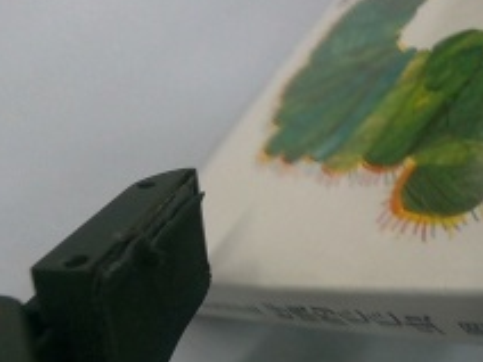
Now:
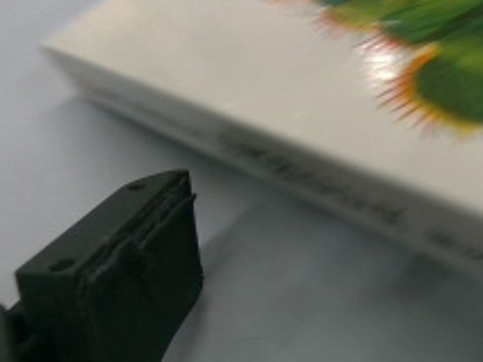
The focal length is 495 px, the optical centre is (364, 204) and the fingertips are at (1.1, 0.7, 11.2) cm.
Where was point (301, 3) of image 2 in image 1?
[304, 167]
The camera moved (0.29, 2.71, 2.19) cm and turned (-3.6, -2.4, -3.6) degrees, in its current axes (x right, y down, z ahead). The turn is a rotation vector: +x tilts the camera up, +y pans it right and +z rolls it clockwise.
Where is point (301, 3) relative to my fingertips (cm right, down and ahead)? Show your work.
In image 1: (304, 167)
Lens distortion: small
Without the rotation = (304, 167) rotated by (3.6, 2.4, 3.6) degrees = (328, 133)
Disparity in y = 133 − 3 = 130 px
Pixels from centre = 133 − 204 = -71 px
Depth = (focal length × move down − pixels from centre × move ahead) / disparity = (495 × 2.71 − (-71) × 2.19) / 130 = (1341.45 − (-155.49)) / 130 = 1496.94 / 130 = 11.5 cm
Right of the camera = (x − centre x) × depth / focal length = (301 − 364) × 11.5 / 495 = -1.5 cm
Down from the camera = (y − centre y) × depth / focal length = (3 − 204) × 11.5 / 495 = -4.7 cm
Offset = (right, down, depth) − fingertips = (-1.5, -4.7, 11.5) − (1.1, 0.7, 11.2) = (-2.6, -5.4, 0.3) cm
If I closed now, would that point be between the fingertips? no
